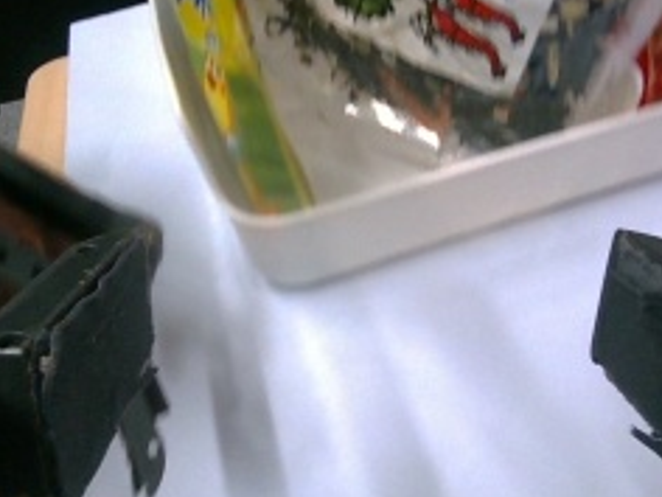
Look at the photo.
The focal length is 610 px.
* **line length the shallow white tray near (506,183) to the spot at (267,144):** 9.5 centimeters
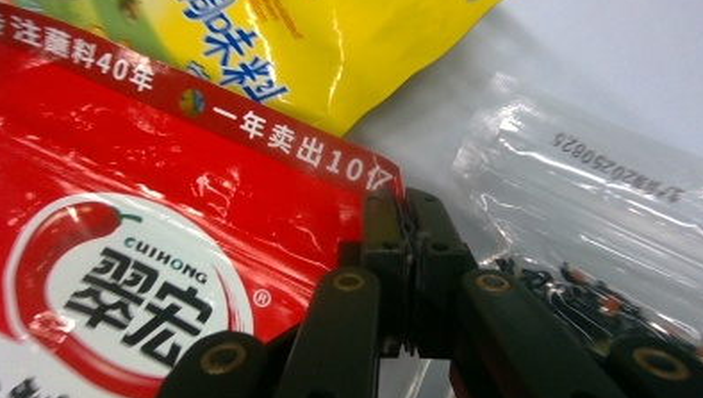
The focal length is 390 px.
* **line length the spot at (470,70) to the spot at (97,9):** 14.1 centimeters
